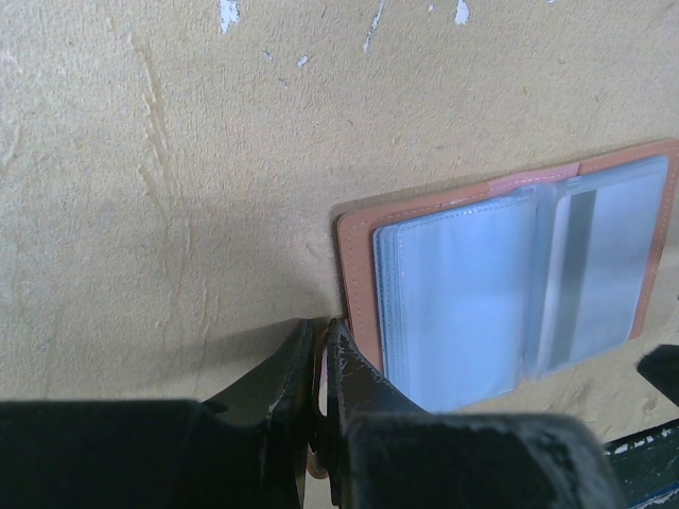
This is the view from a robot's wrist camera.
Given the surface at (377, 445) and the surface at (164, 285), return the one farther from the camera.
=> surface at (164, 285)
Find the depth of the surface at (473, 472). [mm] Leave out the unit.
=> 30
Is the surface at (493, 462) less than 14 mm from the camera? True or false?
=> False
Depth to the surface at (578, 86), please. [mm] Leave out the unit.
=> 152
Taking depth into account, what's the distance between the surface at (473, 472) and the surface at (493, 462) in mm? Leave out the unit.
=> 2
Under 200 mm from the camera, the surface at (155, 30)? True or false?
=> True
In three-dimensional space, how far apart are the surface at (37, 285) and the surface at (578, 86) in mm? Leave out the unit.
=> 192
